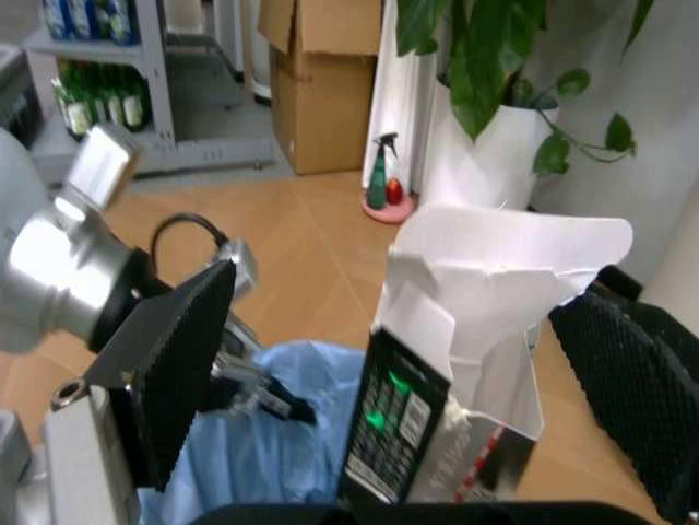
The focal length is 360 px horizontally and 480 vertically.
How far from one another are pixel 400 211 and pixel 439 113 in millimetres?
362

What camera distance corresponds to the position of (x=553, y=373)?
3.002 feet

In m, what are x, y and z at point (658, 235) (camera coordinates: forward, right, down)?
(1.071, 0.960, -0.064)

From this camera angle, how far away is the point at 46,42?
1187 mm

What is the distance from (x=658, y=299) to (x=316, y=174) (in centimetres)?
126.0

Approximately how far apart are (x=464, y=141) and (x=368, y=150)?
0.516 metres

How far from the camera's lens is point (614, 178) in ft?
3.823

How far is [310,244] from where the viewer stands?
1226mm

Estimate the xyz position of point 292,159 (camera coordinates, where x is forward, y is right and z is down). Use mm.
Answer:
(1613, -248, -358)

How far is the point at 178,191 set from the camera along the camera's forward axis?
1393mm

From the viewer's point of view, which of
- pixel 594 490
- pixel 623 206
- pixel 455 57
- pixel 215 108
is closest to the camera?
pixel 594 490

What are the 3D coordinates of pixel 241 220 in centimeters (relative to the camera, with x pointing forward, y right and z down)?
(129.0, -38.3, -11.9)

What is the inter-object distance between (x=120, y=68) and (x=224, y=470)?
1575mm

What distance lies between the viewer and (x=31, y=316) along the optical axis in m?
0.234

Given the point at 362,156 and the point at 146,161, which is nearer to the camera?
the point at 146,161

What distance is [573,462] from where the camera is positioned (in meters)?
0.743

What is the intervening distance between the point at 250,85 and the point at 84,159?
7.264ft

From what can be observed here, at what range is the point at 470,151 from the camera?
1037 mm

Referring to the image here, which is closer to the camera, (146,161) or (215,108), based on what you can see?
(146,161)

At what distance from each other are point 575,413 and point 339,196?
3.286ft

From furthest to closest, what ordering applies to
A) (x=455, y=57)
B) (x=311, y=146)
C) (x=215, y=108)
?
(x=215, y=108) → (x=311, y=146) → (x=455, y=57)

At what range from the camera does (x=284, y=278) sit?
108.4 cm

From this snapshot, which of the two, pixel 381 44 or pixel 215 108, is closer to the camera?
pixel 381 44
